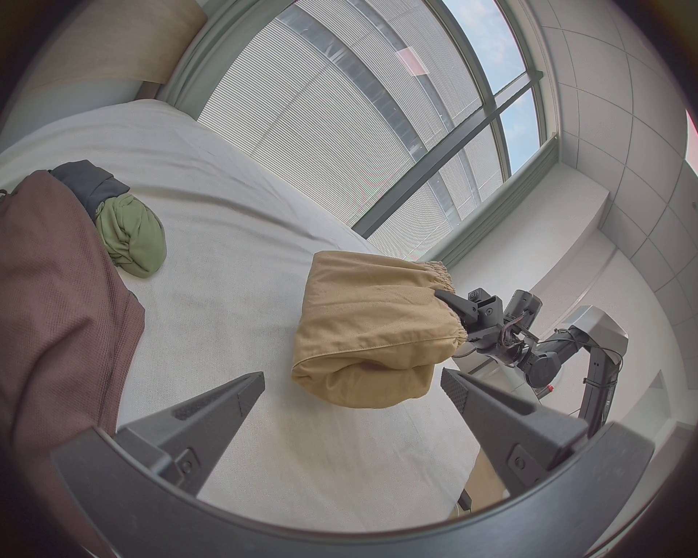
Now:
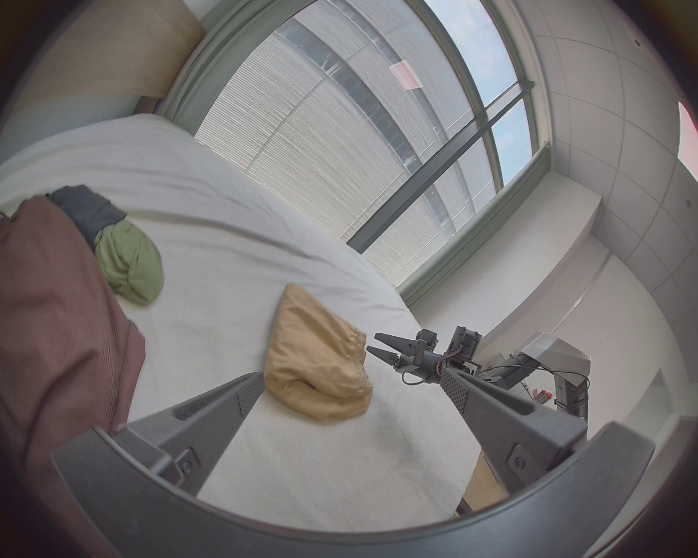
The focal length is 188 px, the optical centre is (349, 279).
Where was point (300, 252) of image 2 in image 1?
[305, 234]
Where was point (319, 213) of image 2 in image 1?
[323, 199]
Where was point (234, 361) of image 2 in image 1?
[238, 335]
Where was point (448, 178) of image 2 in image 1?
[454, 166]
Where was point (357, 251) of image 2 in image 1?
[362, 236]
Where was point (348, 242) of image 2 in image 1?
[352, 227]
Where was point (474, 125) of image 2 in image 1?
[482, 113]
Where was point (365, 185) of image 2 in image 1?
[369, 171]
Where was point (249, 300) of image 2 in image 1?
[254, 276]
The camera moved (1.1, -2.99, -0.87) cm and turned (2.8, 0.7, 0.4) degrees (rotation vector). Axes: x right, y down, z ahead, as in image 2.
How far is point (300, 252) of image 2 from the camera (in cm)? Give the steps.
In image 1: (305, 234)
Lens distortion: small
With the camera's turn undone = (305, 234) rotated by (-2.8, -0.7, -0.4) degrees = (303, 244)
Disparity in y = 244 - 252 = -8 px, too small to triangulate
Depth by eye ~ 66.1 cm
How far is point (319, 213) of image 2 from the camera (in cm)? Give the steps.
In image 1: (323, 199)
Lens distortion: small
With the camera's turn undone = (323, 199) rotated by (-2.8, -0.7, -0.4) degrees = (321, 210)
Disparity in y = 210 - 213 = -3 px, too small to triangulate
Depth by eye ~ 129.7 cm
